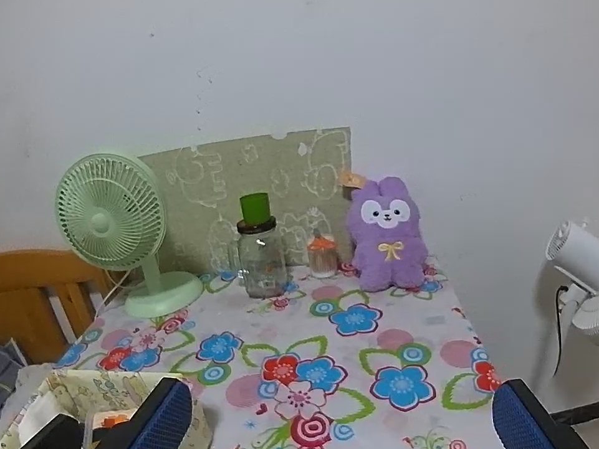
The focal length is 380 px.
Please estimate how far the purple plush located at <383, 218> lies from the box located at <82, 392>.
Roughly 55.4cm in a straight line.
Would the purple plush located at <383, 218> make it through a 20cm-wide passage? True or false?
true
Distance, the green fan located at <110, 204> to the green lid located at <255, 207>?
About 25.0cm.
